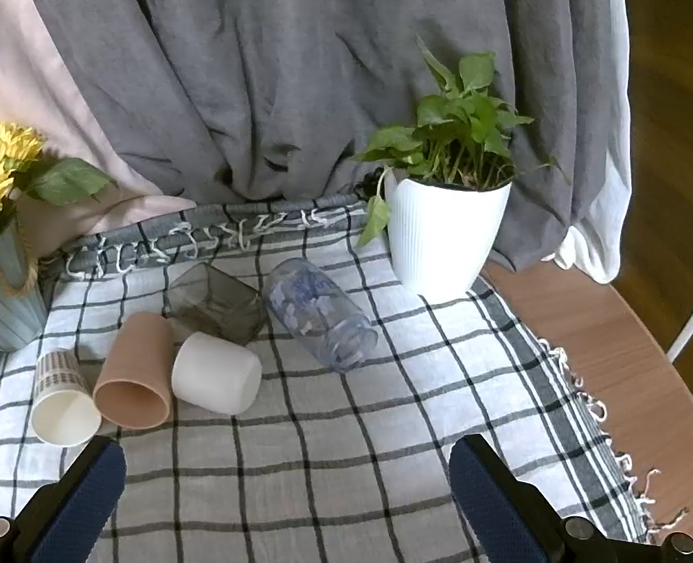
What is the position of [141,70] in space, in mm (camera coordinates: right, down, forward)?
(-215, -240, 386)

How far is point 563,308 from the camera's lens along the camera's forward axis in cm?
50.0

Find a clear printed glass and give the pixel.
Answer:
(321, 310)

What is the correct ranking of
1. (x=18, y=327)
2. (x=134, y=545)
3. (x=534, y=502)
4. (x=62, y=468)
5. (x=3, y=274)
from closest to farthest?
(x=534, y=502) → (x=134, y=545) → (x=62, y=468) → (x=3, y=274) → (x=18, y=327)

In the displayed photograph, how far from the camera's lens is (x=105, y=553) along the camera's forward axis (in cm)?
26.1

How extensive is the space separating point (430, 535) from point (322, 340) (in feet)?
0.696

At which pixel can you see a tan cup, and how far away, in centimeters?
(137, 376), 32.9 centimeters

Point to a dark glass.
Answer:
(218, 302)

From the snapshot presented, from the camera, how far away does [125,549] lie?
268mm

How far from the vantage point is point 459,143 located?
0.431 meters

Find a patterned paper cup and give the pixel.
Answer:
[62,395]

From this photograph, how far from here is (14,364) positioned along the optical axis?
0.409 metres

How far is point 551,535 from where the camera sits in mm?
64

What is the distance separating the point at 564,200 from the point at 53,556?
55.2cm

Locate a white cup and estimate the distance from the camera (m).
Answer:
[216, 371], 0.352 m

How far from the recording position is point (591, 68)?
0.372 metres

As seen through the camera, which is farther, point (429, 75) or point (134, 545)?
point (429, 75)

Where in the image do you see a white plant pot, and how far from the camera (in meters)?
[444,241], 0.435 meters

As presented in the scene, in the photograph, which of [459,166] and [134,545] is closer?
[134,545]

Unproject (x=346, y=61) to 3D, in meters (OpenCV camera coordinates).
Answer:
(0.008, -0.284, 0.495)

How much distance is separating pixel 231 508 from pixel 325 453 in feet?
0.317

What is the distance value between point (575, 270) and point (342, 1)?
0.473 m

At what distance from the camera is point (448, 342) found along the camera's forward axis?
45.0 centimetres
